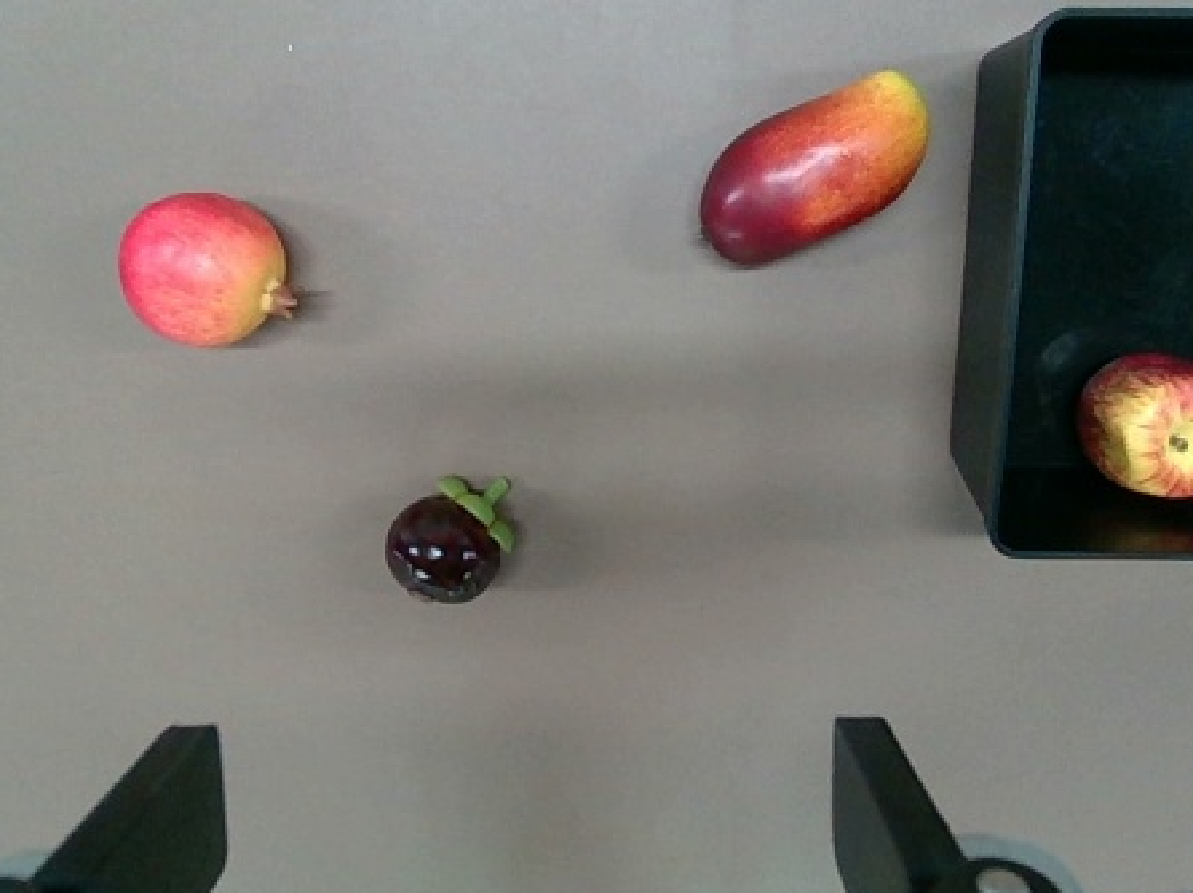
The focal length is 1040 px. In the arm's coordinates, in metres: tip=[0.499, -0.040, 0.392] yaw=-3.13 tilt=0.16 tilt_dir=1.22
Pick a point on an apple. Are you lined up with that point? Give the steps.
Apple: pixel (1164, 423)
Where the gripper would land: (619, 297)
Offset right in the image ≈ 0.261 m
Offset up in the image ≈ -0.055 m
Image right, in the arm's axes = (cos(yaw), sin(yaw)) = (cos(-3.13), sin(-3.13)) = (-1.000, -0.012)
Image up, in the arm's axes = (-sin(yaw), cos(yaw)) = (0.012, -1.000)
Move = offset right * image right + offset up * image up = 0.261 * (-1.000, -0.012) + (-0.055) * (0.012, -1.000) = (-0.262, 0.052) m
Goal = tip + move = (0.499, -0.040) + (-0.262, 0.052) = (0.237, 0.012) m
Distance to move = sqrt((-0.262)^2 + 0.052^2) = 0.267 m
Lined up (within 0.02 m)? 0.267 >= 0.02, so no
